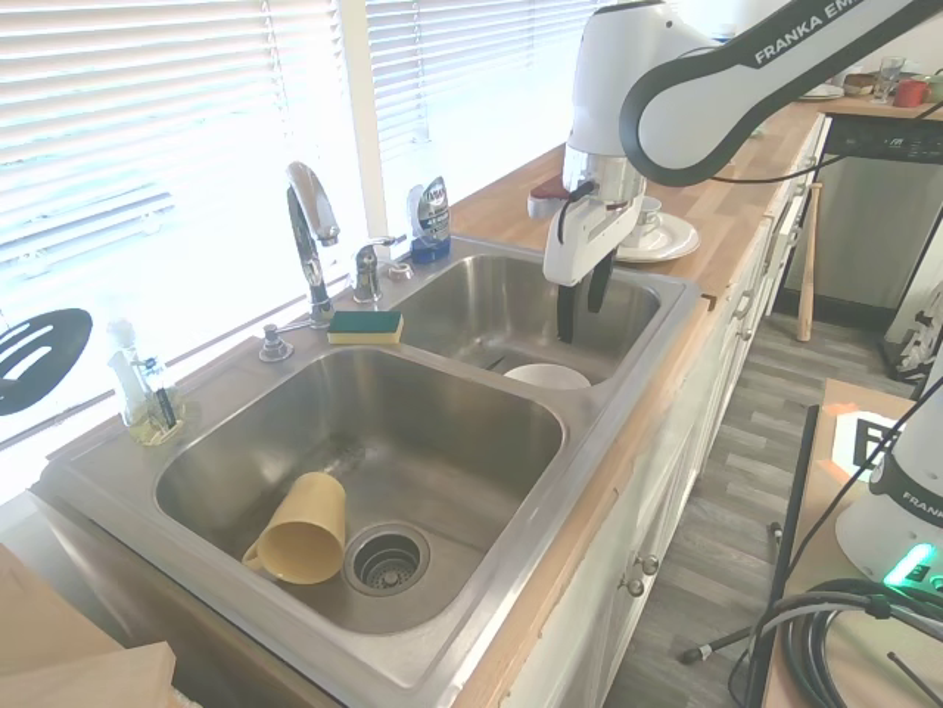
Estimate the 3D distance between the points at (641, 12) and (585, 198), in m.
0.170
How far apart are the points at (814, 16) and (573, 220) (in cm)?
24.5
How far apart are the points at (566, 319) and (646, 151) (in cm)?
24.3
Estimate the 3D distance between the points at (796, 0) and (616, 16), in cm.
15.9
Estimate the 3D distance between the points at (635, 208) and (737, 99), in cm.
27.5
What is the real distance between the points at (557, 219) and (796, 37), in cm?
24.3
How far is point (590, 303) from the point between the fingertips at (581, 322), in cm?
4.1
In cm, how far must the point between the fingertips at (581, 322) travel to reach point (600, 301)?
4.3
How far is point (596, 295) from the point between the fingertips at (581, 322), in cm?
4.5
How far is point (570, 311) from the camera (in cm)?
67.5
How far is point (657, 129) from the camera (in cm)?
46.6
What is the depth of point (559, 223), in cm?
57.6
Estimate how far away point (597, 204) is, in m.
0.605
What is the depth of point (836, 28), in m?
0.404
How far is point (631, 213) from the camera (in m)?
0.706
